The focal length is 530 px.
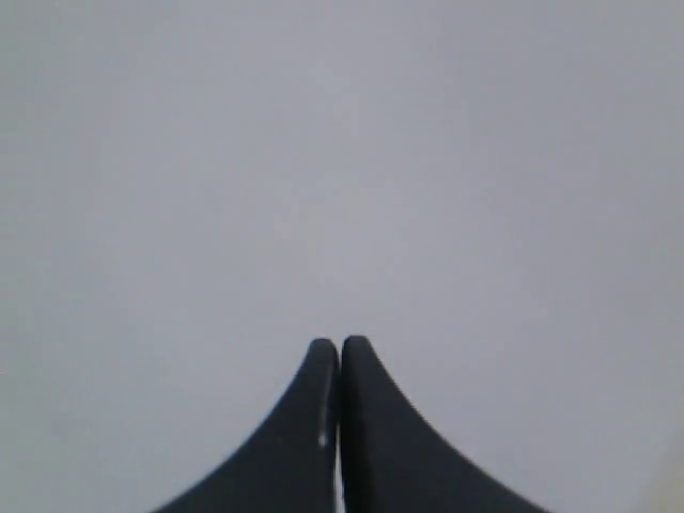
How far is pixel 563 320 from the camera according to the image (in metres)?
0.431

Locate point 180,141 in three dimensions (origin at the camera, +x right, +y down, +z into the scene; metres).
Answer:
(-0.120, -0.069, 0.398)

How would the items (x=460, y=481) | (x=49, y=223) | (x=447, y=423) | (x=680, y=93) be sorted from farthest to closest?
(x=680, y=93) → (x=447, y=423) → (x=49, y=223) → (x=460, y=481)

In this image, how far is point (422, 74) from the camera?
16.77 inches

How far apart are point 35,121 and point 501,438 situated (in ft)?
1.397

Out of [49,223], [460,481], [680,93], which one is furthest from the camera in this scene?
[680,93]

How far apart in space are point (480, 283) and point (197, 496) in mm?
383

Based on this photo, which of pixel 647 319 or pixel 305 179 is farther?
pixel 647 319

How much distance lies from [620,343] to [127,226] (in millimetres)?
400

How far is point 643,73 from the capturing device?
451 millimetres

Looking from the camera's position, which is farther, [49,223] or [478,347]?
[478,347]

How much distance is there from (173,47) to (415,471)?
39.8 centimetres

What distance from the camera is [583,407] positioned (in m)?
0.428

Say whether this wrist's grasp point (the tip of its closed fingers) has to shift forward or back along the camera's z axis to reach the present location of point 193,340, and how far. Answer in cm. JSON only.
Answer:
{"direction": "forward", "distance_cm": 26.6}

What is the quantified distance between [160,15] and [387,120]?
0.189 metres

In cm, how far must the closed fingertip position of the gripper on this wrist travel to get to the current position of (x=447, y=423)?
33.1

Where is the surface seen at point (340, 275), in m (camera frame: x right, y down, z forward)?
(0.000, 0.032, 0.407)

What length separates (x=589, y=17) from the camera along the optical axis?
448 mm

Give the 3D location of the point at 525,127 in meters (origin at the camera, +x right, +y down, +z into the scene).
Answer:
(0.153, -0.087, 0.436)

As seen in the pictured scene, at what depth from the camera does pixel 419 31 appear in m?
0.428

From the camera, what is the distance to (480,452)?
42.0 cm

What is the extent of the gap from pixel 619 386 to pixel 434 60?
1.000 feet

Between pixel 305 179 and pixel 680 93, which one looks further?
pixel 680 93

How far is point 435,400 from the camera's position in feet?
1.359

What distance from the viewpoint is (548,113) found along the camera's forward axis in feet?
1.438

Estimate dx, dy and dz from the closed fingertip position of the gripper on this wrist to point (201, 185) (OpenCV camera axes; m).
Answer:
(-0.104, -0.068, 0.277)

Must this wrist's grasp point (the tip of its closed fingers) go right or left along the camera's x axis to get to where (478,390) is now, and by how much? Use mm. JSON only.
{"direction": "right", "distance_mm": 110}
